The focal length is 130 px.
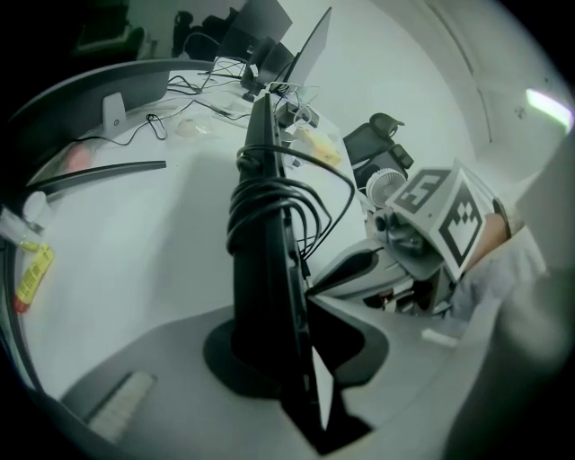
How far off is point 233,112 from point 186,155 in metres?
0.207

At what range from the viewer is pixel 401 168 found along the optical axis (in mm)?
1209

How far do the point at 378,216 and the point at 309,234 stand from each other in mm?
108

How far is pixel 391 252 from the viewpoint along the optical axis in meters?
0.114

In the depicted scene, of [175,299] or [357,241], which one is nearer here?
[175,299]

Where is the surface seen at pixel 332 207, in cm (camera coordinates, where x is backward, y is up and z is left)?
(-29.5, 4.9, -9.6)

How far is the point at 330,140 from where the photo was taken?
0.343m

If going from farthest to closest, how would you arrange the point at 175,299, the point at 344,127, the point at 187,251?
the point at 344,127 → the point at 187,251 → the point at 175,299

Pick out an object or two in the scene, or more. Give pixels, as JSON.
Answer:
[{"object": "keyboard", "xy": [122, 406]}, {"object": "black cable", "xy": [274, 193]}]

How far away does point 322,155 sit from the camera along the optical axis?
317 mm

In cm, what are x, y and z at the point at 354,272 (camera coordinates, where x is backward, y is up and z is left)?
(-15.3, -5.3, -7.9)

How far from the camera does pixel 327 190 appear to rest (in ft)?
1.051

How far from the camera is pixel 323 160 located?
333 millimetres

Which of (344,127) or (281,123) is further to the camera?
(344,127)

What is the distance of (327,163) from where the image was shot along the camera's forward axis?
1.142 feet

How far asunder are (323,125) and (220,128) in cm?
85.2

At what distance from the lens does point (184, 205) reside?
0.127 m

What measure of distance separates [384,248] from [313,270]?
0.320 feet
